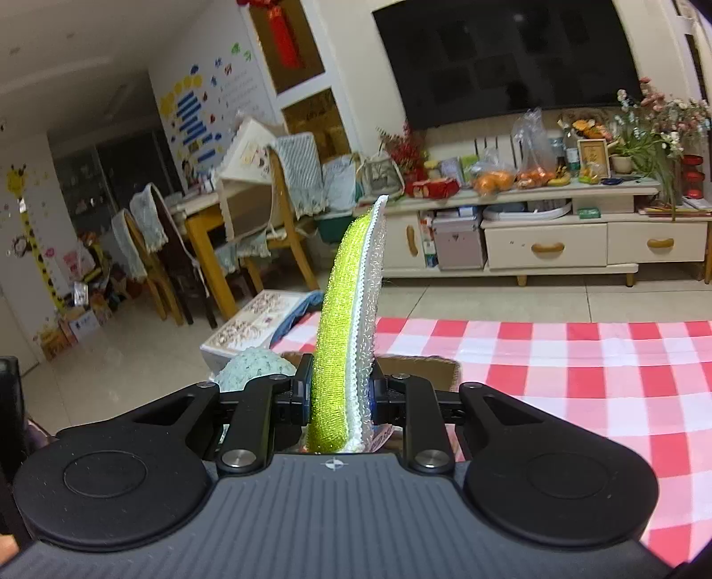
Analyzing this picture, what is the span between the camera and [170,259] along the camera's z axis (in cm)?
167.3

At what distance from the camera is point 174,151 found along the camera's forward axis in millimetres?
2561

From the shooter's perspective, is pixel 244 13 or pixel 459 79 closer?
pixel 459 79

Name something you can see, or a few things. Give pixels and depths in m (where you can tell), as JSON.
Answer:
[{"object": "cardboard box", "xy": [423, 368]}, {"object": "teal toy", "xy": [254, 365]}, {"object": "checked bench", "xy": [556, 370], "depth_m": 0.290}]

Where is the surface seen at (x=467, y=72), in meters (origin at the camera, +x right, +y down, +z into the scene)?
(0.540, -0.868, 1.103)

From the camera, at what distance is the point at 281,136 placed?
1582 mm

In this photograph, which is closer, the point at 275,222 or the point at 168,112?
the point at 275,222

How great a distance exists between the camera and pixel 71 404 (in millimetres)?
1377

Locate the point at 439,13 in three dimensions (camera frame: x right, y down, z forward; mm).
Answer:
(435, -1142, 1018)

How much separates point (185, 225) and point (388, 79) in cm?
120.6

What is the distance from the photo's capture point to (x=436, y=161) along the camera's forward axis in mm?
1331

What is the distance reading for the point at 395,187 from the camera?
4.577ft

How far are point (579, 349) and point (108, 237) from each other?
3.820m

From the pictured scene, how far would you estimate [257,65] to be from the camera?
5.585ft

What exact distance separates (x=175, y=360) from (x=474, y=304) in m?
1.445

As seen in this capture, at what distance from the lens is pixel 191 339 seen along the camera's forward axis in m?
1.745

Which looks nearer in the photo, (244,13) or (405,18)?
(405,18)

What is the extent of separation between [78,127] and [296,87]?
2.832 metres
